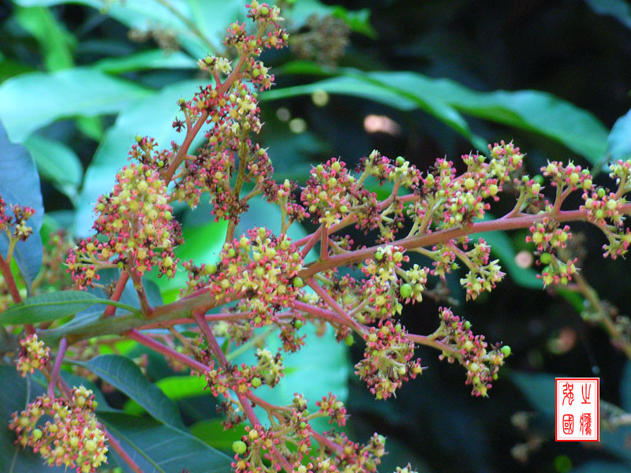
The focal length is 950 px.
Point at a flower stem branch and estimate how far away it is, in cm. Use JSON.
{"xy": [57, 366], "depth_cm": 35.2}
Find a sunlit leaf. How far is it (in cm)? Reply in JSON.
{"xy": [134, 386], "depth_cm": 40.6}
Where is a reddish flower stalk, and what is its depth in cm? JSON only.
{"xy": [166, 351], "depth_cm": 36.9}
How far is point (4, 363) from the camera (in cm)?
38.0
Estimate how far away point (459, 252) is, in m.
0.338
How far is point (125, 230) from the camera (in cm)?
33.3
